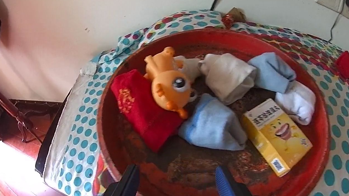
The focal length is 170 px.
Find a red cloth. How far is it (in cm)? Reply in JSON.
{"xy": [141, 110], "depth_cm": 18.8}
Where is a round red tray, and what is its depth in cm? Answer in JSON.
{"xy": [315, 171], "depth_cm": 13.2}
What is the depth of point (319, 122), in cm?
17.6
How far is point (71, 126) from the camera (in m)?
0.43
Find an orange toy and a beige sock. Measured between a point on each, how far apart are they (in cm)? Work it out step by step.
Orange toy: at (168, 88), depth ≈ 17.4 cm
Beige sock: at (229, 77), depth ≈ 20.8 cm
Difference in the image plane ≈ 8.0 cm
Depth difference = 20.8 − 17.4 = 3.4 cm
Straight-line distance = √(difference in the image plane² + depth difference²) = √(8.0² + 3.4²) = 8.7 cm
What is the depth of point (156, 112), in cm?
19.0
